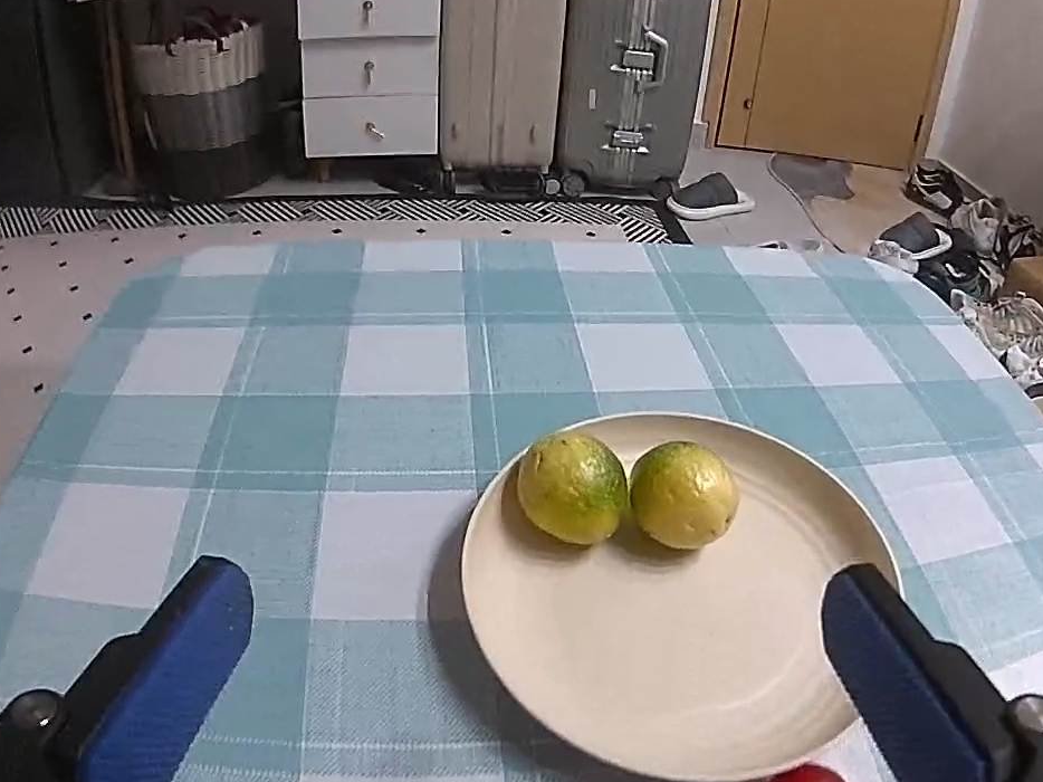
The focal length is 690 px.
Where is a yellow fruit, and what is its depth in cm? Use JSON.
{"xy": [681, 489], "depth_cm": 32.6}
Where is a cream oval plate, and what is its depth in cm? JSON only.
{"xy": [676, 666], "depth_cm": 29.5}
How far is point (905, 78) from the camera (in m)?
2.210
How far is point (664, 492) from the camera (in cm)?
32.8
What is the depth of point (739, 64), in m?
2.191
